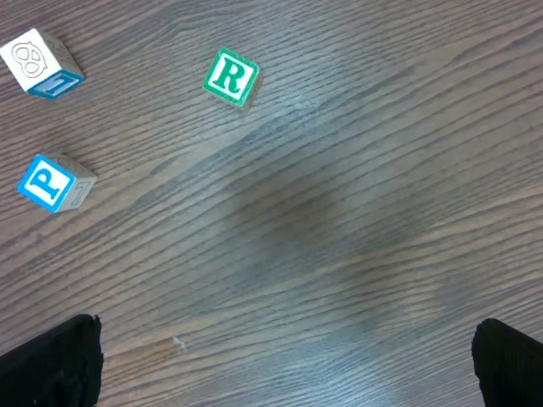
**Question:** in gripper frame, up/down to the white-faced cube near (41, 62)?
[A] 5.6 centimetres up
[B] 5.6 centimetres down
**Answer:** A

**Question:** What forward distance along the tool axis separates the fingertips from the white-faced cube near (41, 62)?
[A] 17.5 centimetres
[B] 9.5 centimetres
**Answer:** A

**Question:** In the left-right direction, how far is the white-faced cube near (41, 62) from the fingers?
[A] 16.5 centimetres to the right
[B] 16.5 centimetres to the left
**Answer:** B

